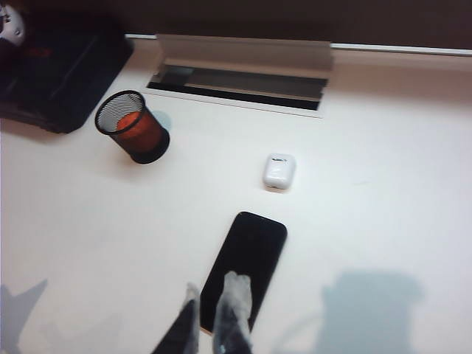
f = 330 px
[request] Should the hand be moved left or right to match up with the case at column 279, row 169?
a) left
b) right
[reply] b
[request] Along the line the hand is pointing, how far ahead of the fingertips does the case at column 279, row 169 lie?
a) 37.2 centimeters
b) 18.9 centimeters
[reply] a
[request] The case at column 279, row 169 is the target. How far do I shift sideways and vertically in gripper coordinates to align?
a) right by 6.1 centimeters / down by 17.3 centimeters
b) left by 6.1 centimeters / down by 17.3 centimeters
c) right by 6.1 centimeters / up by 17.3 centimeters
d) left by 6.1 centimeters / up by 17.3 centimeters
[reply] a
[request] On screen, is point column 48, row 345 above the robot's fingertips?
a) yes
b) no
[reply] b
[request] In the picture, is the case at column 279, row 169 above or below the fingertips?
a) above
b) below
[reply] a
